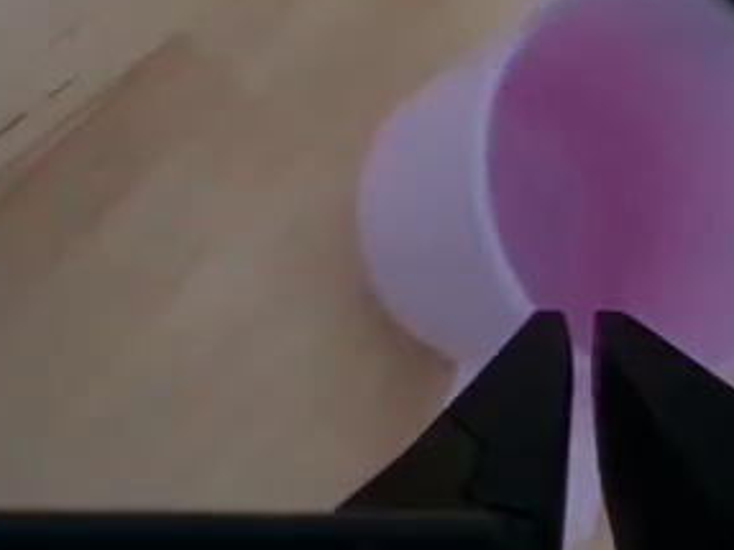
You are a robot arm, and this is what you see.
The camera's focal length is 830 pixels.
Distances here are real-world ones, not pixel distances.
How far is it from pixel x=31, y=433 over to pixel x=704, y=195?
~16.8 cm

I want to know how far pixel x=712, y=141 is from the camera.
~18.4 cm

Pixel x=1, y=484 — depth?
~20.8 cm

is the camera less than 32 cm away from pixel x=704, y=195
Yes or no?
yes

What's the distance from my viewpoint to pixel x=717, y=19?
~16.4 cm

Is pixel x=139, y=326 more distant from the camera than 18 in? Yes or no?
no

